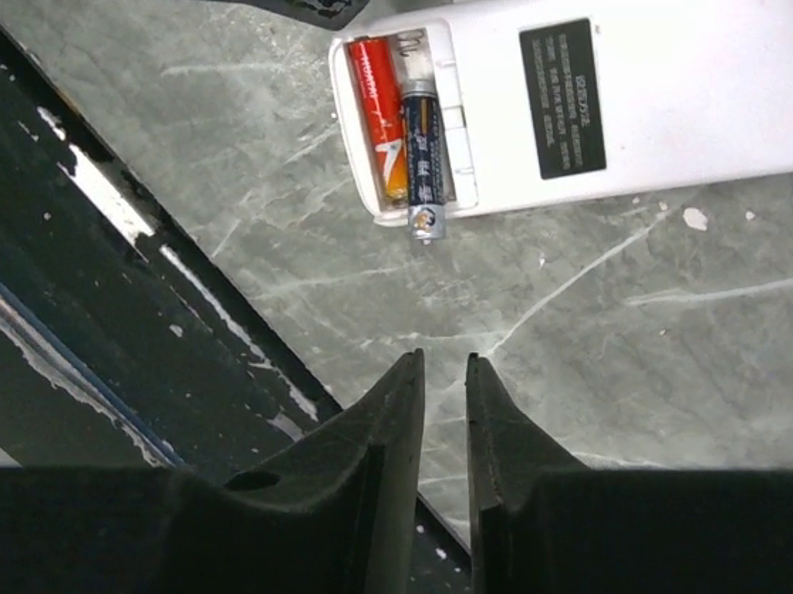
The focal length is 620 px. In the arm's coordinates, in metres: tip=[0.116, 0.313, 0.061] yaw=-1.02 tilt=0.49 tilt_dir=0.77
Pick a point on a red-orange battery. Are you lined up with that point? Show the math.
Red-orange battery: at (370, 51)
Going straight down, the gripper lands at: (469, 286)
Gap right in the picture ≈ -0.023 m
Gap up in the picture ≈ 0.071 m
Picture right, in the arm's axes = (cos(yaw), sin(yaw)) = (cos(-1.02), sin(-1.02)) = (0.523, -0.852)
Picture up, in the arm's axes = (-sin(yaw), cos(yaw)) = (0.852, 0.523)
Move = gap right × picture right + gap up × picture up = -0.023 × (0.523, -0.852) + 0.071 × (0.852, 0.523) = (0.048, 0.057) m
New position = tip + move = (0.116, 0.313) + (0.048, 0.057) = (0.164, 0.370) m
Distance to move = √(0.048² + 0.057²) = 0.075 m
Lined up (within 0.02 m)? 0.075 ≥ 0.02, so no
